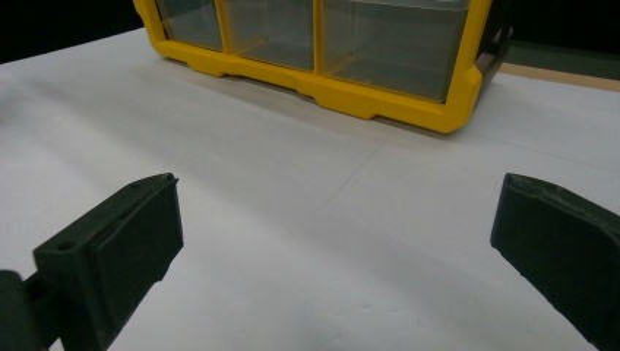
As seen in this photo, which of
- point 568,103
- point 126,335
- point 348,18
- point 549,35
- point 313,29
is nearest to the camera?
point 126,335

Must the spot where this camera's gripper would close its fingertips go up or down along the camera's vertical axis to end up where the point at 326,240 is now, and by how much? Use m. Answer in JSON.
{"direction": "down", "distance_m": 0.030}

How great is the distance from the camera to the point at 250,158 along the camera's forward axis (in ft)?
0.79

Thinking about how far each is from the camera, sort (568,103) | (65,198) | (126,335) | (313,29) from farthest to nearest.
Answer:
(568,103)
(313,29)
(65,198)
(126,335)

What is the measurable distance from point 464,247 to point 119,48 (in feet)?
1.72

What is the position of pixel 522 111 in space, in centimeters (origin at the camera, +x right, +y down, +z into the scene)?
(19.2, -5.7, 28.3)

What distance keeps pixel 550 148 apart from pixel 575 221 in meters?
0.21

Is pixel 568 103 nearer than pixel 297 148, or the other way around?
pixel 297 148

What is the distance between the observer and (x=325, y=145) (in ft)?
0.82

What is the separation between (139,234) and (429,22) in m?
0.22

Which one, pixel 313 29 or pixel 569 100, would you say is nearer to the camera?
pixel 313 29

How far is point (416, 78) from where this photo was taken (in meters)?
0.24

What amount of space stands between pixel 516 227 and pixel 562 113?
10.70 inches

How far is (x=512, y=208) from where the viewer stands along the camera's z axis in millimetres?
80

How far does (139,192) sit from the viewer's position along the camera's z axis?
2.98 inches

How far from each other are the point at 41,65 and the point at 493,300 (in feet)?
1.83

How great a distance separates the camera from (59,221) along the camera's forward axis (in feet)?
0.64

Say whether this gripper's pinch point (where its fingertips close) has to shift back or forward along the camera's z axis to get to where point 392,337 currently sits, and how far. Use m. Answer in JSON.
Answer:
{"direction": "forward", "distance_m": 0.022}

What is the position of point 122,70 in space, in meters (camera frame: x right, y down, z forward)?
(-0.235, -0.131, 0.396)

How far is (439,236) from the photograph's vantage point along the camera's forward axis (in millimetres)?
176

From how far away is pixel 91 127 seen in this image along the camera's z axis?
28.5cm

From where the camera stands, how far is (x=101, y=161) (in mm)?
245

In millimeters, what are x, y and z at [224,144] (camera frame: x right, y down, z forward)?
(-69, -25, 259)

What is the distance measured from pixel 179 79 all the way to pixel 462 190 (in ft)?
1.06

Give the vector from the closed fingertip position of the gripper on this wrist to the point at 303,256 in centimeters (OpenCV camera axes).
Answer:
(-1.2, 3.7, 5.7)

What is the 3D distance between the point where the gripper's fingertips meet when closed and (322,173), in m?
0.11

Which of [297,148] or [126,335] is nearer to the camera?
[126,335]
